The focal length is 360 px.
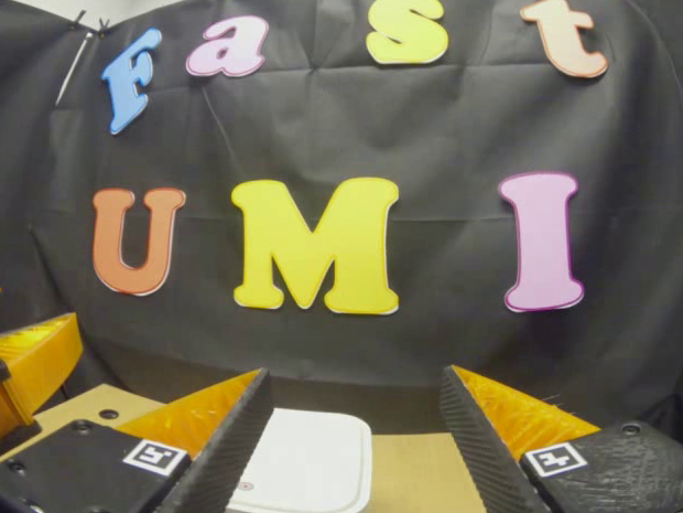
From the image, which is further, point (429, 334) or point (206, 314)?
point (206, 314)

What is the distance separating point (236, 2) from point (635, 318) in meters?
1.40

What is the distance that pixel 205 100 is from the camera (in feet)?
2.49

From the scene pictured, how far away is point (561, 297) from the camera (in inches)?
22.82

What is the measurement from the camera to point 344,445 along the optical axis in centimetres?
36.5

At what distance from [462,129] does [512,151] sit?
0.12 meters

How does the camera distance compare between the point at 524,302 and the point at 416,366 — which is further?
the point at 416,366

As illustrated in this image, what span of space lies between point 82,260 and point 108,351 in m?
0.29

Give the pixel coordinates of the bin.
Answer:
[303,473]

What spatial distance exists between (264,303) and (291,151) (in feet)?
1.21

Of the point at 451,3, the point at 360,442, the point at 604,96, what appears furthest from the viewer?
the point at 451,3

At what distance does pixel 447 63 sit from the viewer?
2.098 ft

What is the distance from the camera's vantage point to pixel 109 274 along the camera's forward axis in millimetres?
779

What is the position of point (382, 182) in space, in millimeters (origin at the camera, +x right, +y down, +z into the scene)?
(82, -165, 684)

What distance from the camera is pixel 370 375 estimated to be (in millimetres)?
689

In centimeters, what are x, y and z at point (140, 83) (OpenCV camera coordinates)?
(-60.5, -55.1, 78.9)

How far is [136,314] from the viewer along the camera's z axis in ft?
2.52

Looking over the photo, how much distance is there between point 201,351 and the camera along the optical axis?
0.75 m
